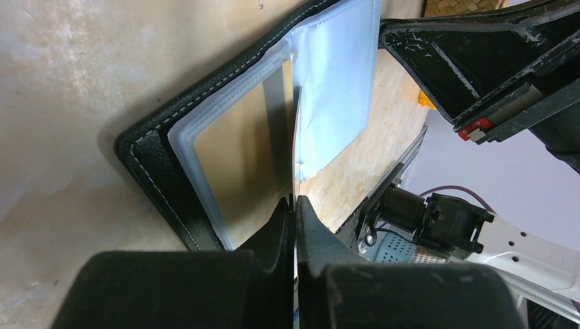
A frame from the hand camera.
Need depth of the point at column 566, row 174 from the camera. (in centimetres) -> About 59.4 cm
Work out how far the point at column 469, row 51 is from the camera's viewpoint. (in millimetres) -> About 173 mm
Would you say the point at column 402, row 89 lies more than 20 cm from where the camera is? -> Yes
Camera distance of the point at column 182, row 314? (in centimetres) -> About 3.0 cm
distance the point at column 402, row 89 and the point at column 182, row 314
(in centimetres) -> About 36.5 cm
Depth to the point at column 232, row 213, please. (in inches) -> About 4.9 in
